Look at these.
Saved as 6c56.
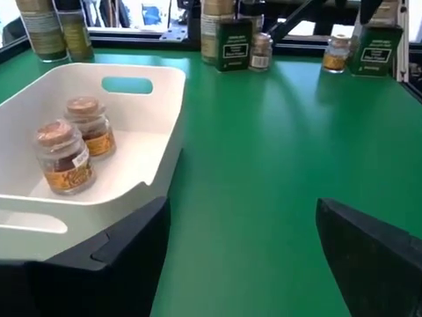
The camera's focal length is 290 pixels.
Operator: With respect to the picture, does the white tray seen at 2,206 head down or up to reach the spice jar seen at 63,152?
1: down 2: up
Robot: 2
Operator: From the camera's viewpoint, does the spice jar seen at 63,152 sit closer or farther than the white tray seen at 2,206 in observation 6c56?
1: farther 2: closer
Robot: 1
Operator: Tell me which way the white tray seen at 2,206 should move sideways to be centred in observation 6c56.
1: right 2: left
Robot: 1
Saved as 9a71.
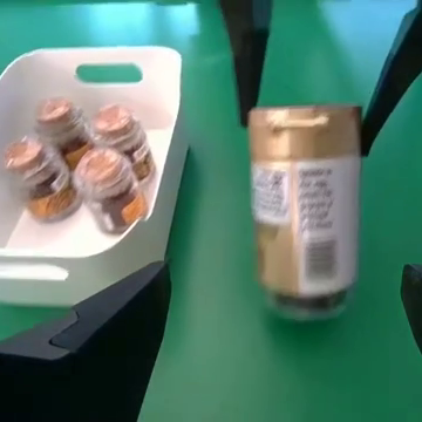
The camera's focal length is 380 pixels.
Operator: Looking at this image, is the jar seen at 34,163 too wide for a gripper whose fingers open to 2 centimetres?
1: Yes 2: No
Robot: 1
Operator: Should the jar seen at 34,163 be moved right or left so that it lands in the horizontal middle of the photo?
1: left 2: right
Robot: 2
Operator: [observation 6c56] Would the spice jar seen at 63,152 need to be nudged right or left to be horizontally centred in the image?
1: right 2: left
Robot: 1
